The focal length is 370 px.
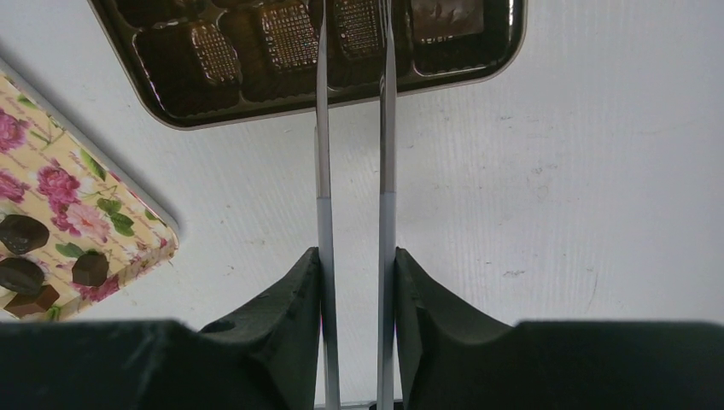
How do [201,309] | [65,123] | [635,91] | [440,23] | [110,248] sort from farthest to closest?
[201,309] → [110,248] → [65,123] → [635,91] → [440,23]

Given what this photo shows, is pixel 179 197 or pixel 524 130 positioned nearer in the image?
pixel 524 130

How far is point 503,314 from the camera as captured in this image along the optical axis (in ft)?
1.07

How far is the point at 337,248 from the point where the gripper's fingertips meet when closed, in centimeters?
14.9

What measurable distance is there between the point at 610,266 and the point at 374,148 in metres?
0.21

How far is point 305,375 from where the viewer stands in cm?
8.3

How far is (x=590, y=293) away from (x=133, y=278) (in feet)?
1.25

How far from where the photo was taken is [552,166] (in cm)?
24.8

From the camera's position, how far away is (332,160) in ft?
0.83

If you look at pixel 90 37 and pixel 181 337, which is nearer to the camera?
pixel 181 337

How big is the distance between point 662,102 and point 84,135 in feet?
1.23

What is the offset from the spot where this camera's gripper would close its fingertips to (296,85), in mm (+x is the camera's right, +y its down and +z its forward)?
(-32, -79, 34)

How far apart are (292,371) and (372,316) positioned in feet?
0.92

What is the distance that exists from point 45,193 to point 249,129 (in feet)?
0.57

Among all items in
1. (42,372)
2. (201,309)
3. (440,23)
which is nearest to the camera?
(42,372)

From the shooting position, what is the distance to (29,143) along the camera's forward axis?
0.26 meters

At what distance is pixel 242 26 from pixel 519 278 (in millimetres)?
270

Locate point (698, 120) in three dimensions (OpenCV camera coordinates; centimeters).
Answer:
(20.8, -5.4, 22.6)

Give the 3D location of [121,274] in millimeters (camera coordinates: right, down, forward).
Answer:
(-208, 57, 315)

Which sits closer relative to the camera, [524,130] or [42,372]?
[42,372]

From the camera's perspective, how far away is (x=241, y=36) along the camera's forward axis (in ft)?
0.58

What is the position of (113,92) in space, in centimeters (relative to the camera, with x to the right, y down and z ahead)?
(-16.2, -7.5, 23.7)

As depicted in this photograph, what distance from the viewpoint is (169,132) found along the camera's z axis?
0.25m

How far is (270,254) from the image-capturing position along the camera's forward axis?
0.30 m

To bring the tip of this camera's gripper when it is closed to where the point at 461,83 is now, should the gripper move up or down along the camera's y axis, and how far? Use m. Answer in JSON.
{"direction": "up", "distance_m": 0.075}

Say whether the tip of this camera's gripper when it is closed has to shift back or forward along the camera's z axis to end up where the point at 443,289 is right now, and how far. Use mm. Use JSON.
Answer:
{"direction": "back", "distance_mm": 52}

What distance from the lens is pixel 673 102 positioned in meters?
0.22
